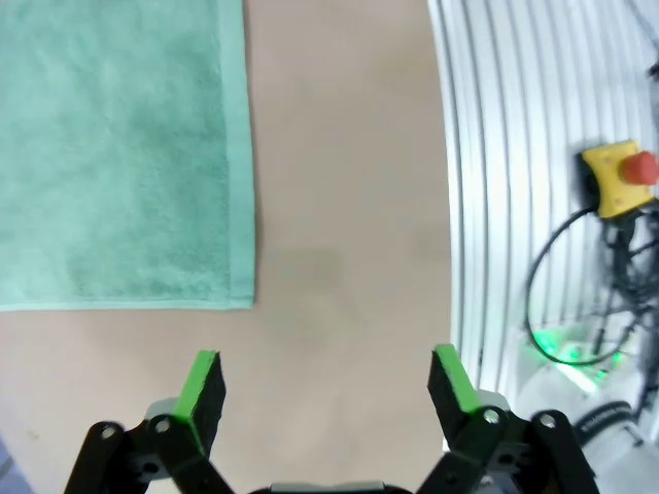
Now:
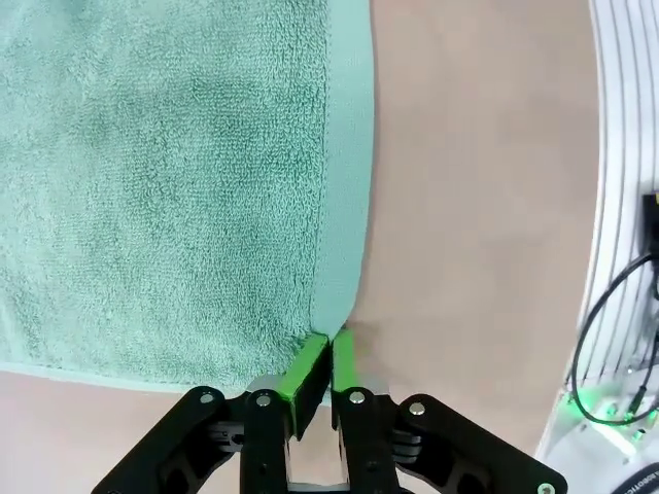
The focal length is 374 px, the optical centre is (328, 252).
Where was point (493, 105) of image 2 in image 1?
[352, 111]
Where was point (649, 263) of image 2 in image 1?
[591, 215]
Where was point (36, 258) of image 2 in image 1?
[103, 230]
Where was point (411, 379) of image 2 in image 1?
[326, 286]
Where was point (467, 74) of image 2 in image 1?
[333, 95]
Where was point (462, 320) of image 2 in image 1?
[352, 245]
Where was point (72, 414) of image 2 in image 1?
[122, 332]
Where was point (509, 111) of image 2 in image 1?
[363, 112]
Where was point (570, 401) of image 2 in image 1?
[529, 344]
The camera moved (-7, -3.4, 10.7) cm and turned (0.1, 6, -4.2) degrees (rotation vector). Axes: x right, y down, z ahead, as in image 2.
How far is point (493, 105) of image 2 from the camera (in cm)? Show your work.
In image 1: (352, 111)
Lens distortion: too large to triangulate
Estimated depth ~ 13.6 cm
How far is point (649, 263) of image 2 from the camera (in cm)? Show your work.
In image 1: (591, 215)
Lens distortion: too large to triangulate
Estimated depth ~ 31.0 cm
